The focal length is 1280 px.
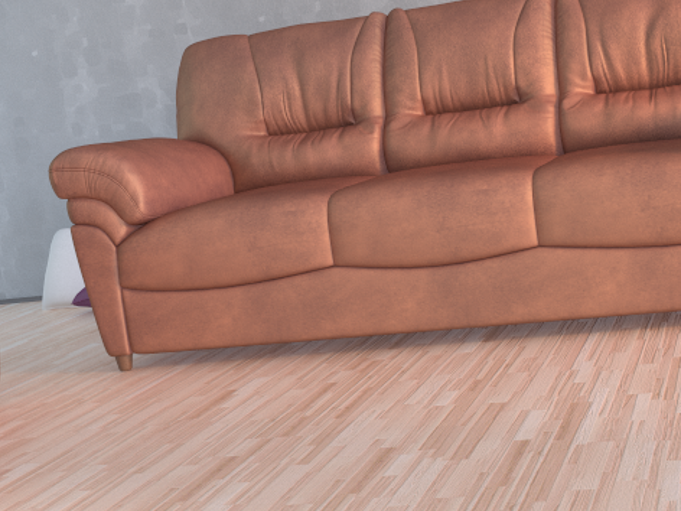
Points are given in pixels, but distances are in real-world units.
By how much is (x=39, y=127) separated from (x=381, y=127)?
2139 millimetres

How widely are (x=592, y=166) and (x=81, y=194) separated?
143 cm

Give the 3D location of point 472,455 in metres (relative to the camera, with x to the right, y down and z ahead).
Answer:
(0.24, 0.37, 2.36)

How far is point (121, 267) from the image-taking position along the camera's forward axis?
3635 millimetres

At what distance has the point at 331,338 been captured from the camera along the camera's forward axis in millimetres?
3499

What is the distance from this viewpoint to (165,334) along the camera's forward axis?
3.64m

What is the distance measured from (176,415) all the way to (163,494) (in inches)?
25.9

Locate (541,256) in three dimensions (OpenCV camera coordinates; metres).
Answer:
(0.52, 0.00, 3.28)

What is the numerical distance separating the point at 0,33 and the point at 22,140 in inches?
18.4

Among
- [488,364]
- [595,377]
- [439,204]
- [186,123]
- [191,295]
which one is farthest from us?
[186,123]

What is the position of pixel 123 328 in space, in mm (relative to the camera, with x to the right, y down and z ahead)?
(-615, 206, 3677)

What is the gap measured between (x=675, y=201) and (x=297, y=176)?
1352 millimetres

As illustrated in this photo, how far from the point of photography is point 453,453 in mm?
2394

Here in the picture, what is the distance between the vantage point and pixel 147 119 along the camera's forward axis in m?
5.47

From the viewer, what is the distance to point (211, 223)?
11.6 ft

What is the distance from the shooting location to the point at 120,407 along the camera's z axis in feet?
10.6

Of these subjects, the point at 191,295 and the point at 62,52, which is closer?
the point at 191,295

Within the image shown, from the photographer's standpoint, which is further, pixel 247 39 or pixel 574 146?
pixel 247 39

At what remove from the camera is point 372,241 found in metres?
3.39

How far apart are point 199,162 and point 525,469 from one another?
2068mm

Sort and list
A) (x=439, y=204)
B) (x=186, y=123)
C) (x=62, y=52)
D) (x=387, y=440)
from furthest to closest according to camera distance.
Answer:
(x=62, y=52) > (x=186, y=123) > (x=439, y=204) > (x=387, y=440)

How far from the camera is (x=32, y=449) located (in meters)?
2.92
